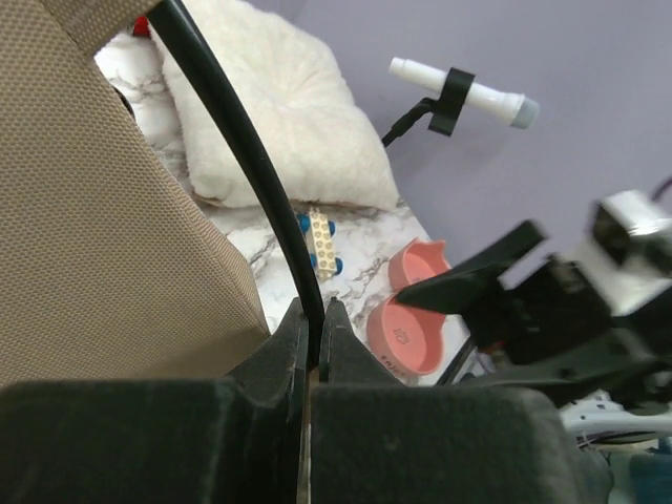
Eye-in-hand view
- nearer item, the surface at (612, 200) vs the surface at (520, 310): The surface at (612, 200)
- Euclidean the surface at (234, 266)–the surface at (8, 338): 65 mm
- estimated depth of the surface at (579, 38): 603 mm
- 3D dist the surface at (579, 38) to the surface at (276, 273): 562 mm
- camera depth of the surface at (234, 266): 128 mm
